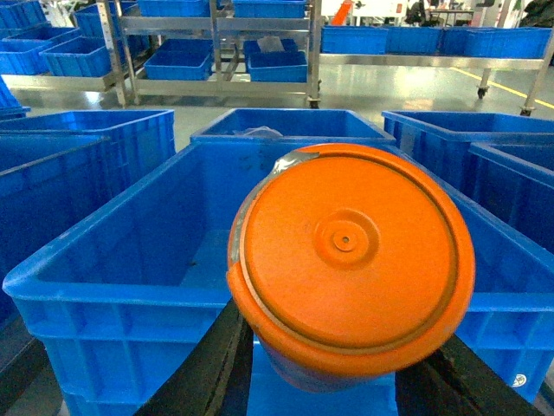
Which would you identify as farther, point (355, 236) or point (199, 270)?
point (199, 270)

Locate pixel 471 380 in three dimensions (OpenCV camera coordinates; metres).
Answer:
(0.034, 0.029, 0.062)

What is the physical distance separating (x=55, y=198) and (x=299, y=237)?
49.8 cm

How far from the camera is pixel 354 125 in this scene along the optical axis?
2.864ft

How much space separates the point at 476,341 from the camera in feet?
0.603

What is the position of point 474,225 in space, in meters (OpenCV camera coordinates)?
(0.159, 0.008, 0.287)

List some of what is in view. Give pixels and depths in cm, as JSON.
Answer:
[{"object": "blue crate", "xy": [113, 299], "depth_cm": 17.1}]

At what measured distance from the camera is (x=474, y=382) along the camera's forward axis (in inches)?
2.42

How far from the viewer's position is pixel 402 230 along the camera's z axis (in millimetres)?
63

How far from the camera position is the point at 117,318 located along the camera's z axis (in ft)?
0.582

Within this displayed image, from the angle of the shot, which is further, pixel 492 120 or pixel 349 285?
pixel 492 120

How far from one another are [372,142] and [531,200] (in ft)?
0.780

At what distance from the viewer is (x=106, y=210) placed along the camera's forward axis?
279mm

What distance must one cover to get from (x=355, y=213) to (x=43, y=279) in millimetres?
206

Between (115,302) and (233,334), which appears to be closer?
(233,334)

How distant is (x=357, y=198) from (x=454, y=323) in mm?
28

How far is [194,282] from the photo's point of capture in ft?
1.530

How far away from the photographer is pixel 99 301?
0.564 feet
